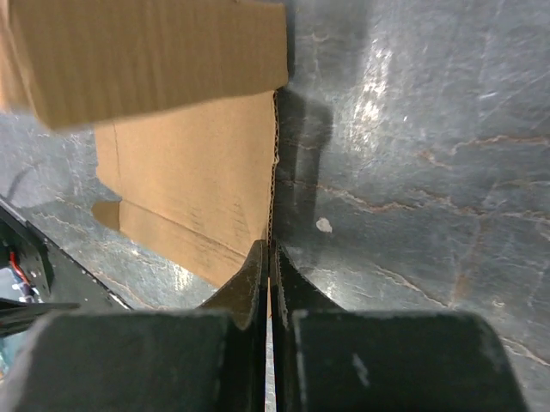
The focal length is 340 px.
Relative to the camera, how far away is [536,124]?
0.291 feet

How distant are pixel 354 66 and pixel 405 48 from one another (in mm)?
17

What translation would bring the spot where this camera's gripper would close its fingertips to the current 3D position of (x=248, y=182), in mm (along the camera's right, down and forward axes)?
(-9, -29, 1)

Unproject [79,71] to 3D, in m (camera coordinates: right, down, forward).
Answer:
(-0.041, -0.029, 0.071)

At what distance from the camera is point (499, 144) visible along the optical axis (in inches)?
3.74

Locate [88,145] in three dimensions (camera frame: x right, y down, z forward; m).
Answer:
(-0.131, -0.043, 0.236)

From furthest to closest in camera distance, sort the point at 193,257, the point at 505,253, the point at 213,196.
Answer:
the point at 193,257, the point at 213,196, the point at 505,253

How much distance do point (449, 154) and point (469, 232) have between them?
1.03 inches

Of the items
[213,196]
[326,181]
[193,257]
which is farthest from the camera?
[193,257]

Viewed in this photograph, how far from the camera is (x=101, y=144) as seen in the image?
21.9 cm

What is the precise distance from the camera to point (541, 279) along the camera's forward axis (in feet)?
0.326

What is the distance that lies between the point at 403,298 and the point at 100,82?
0.121 metres

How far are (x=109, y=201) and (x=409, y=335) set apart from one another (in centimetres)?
24.8

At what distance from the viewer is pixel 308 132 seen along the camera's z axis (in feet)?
0.426

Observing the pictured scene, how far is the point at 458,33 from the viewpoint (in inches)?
3.63

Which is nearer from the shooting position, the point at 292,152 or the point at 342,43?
the point at 342,43

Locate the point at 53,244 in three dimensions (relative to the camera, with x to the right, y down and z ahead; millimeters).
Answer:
(-227, 39, 344)

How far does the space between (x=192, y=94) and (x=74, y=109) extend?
0.105ft

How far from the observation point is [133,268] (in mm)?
254

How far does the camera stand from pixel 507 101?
0.091m

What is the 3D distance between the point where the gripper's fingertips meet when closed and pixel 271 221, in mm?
12

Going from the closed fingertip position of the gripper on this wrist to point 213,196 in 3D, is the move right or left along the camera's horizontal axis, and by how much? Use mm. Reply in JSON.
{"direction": "left", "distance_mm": 28}

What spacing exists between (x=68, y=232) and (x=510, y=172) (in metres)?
0.339

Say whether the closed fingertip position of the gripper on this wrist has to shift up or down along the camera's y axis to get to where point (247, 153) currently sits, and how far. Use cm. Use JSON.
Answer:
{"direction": "up", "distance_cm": 4.1}

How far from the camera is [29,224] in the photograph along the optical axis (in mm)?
371

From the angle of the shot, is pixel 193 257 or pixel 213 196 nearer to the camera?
pixel 213 196
